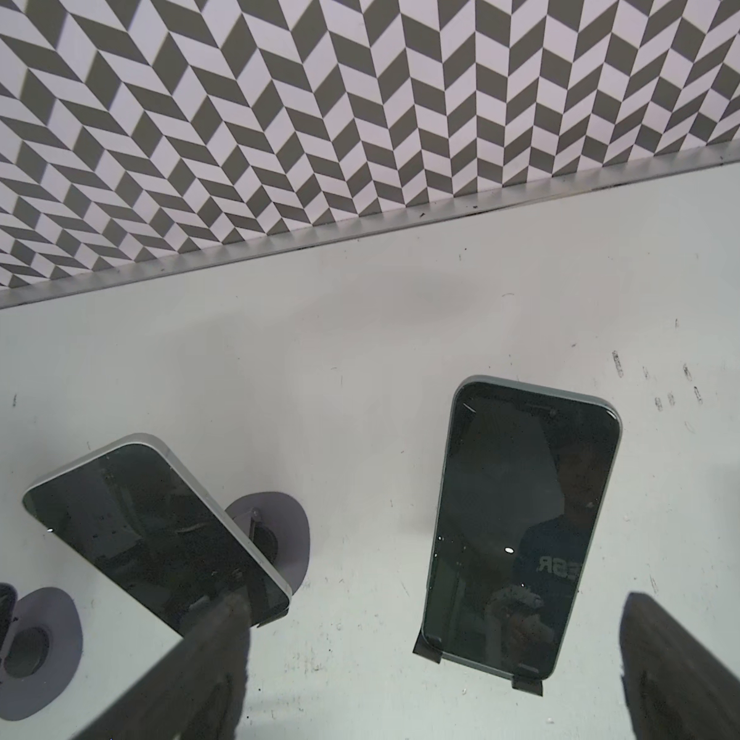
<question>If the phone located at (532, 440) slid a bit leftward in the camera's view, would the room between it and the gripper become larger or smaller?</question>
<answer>Smaller</answer>
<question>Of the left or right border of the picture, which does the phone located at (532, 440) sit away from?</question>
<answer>Left</answer>
